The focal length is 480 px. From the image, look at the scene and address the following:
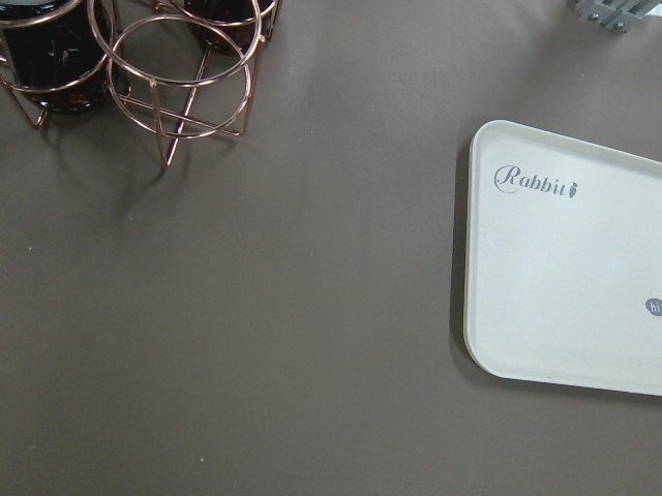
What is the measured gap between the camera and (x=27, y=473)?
0.284m

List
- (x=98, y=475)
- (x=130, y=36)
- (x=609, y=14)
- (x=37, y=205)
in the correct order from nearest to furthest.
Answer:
(x=98, y=475)
(x=37, y=205)
(x=130, y=36)
(x=609, y=14)

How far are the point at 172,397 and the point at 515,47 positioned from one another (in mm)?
434

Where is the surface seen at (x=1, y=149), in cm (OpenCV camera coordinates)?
(-22.1, -6.8, 32.0)

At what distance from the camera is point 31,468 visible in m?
0.285

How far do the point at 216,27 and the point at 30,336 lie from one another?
234 mm

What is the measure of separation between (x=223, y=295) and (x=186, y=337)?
0.038 meters

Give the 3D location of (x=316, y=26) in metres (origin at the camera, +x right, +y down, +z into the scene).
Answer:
(-0.013, -0.191, 0.408)

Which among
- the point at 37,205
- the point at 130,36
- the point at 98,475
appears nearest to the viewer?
the point at 98,475

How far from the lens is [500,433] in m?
0.371

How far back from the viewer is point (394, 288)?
0.375m

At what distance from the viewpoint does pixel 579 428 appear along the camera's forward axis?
1.284 feet

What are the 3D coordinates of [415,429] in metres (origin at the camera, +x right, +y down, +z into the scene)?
(0.062, 0.132, 0.354)

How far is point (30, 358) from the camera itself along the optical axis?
29.8cm

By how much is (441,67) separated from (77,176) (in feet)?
1.033

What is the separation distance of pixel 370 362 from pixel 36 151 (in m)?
0.276

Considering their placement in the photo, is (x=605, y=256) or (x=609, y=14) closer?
(x=605, y=256)

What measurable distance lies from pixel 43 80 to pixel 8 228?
0.099 m

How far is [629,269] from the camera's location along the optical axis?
0.441 metres

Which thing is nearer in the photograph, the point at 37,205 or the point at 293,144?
the point at 37,205

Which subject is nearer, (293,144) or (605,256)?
(293,144)

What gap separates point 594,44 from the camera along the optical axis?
496 millimetres

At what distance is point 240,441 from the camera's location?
1.049 feet
